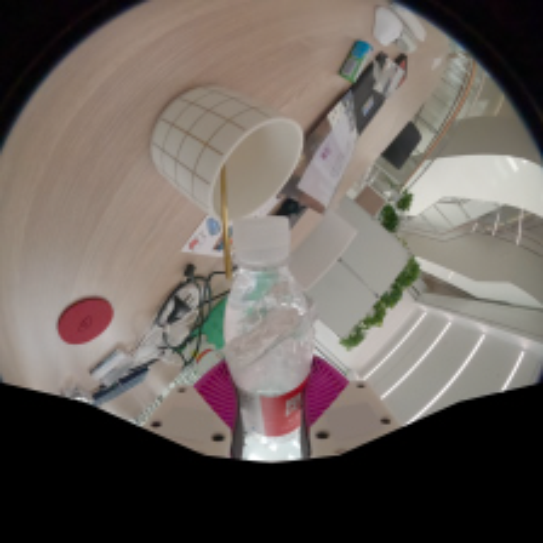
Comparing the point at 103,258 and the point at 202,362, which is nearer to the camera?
the point at 103,258

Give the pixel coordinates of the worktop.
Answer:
[134,243]

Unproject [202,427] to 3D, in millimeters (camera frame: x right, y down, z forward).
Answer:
(-29, 65, 65)

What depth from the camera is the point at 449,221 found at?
3719mm

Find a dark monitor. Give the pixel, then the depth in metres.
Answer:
[362, 103], 0.258 metres

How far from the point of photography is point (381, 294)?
2593mm

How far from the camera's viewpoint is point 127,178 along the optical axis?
118 mm

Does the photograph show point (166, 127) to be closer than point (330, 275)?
Yes

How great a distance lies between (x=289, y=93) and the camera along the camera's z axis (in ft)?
0.545

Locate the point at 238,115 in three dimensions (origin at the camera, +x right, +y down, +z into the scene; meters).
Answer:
(-0.018, -0.080, 0.087)

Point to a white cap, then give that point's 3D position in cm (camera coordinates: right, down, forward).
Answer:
(260, 238), at (-0.5, -1.3, 8.9)

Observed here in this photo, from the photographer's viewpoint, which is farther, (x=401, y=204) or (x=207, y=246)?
(x=401, y=204)

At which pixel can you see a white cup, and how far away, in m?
(212, 139), 0.087 m

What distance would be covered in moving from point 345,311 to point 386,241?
111.3 cm

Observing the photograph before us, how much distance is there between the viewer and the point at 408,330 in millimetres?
6401

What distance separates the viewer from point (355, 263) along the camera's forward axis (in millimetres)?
2665

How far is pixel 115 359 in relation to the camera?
0.255 metres

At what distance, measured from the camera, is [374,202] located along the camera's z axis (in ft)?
8.827

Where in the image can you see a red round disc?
(88, 318)

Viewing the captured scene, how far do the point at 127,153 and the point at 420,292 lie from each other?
8781 mm

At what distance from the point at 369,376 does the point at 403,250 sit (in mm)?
6088

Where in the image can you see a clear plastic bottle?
(265, 328)

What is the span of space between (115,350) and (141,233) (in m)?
0.233
